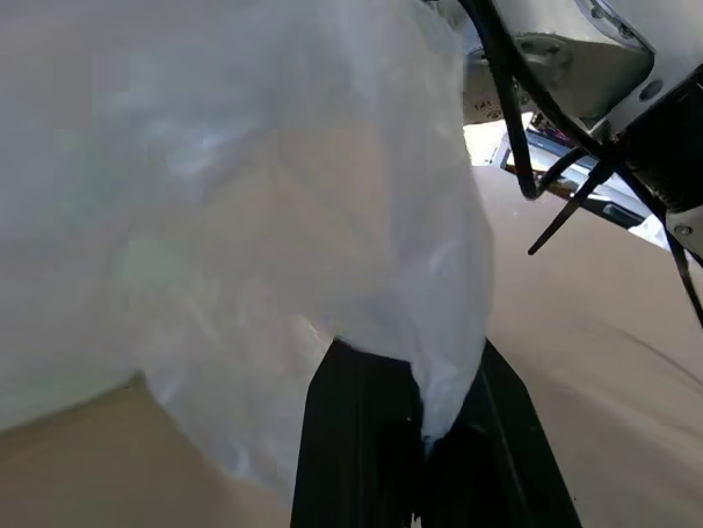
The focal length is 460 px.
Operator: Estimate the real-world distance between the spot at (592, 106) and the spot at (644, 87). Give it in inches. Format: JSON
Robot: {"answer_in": 0.7}
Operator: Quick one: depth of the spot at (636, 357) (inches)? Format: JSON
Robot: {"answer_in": 11.3}
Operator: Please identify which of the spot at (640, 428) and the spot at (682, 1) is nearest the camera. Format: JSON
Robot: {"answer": "spot at (682, 1)"}
